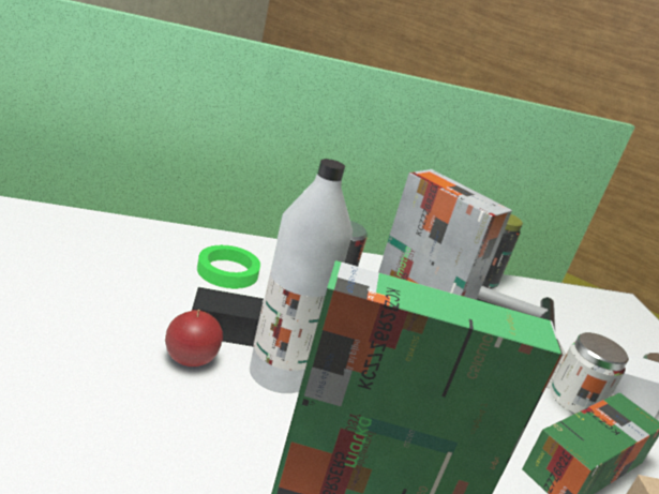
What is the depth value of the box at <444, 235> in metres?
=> 0.977 m
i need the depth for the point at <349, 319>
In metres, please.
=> 0.537 m
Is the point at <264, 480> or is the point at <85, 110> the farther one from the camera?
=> The point at <85, 110>
